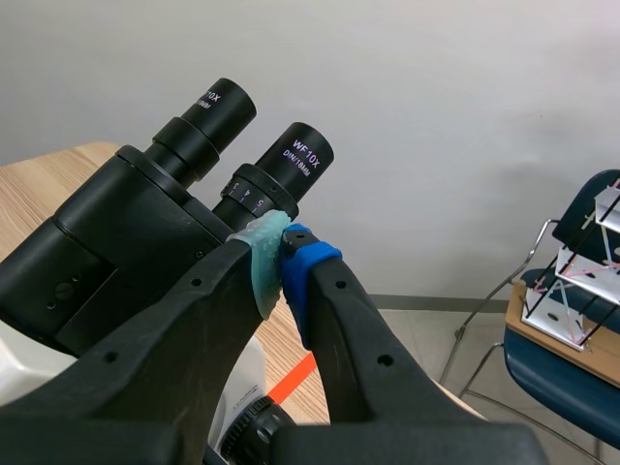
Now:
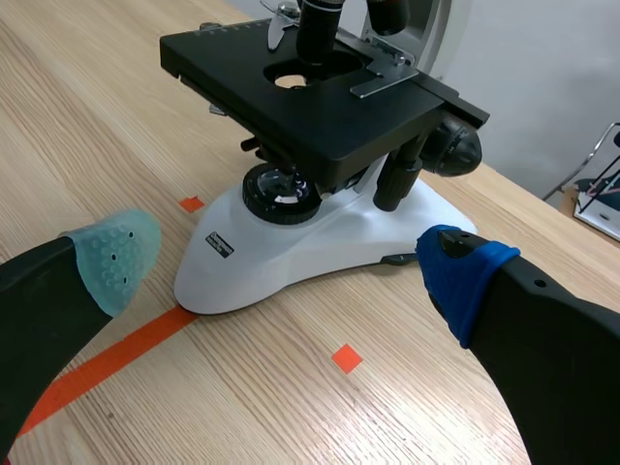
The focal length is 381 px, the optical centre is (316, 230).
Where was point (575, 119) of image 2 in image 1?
[517, 208]
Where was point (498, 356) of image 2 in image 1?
on the gripper
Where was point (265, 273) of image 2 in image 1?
out of view
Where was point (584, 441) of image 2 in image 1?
on the gripper
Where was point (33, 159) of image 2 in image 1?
out of view
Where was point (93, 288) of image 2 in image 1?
on the gripper
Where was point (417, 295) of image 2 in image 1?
out of view
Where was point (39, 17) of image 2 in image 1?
out of view
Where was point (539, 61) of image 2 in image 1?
[469, 161]
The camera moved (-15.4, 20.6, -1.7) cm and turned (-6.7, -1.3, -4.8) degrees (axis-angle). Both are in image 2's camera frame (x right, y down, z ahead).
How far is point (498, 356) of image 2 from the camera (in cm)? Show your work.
Same point in image 1: it moves with the camera, so can't triangulate
Depth by eye ≈ 8.9 cm
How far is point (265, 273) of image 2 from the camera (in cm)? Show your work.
Same point in image 1: out of view, so can't triangulate
Depth by eye ≈ 28.3 cm
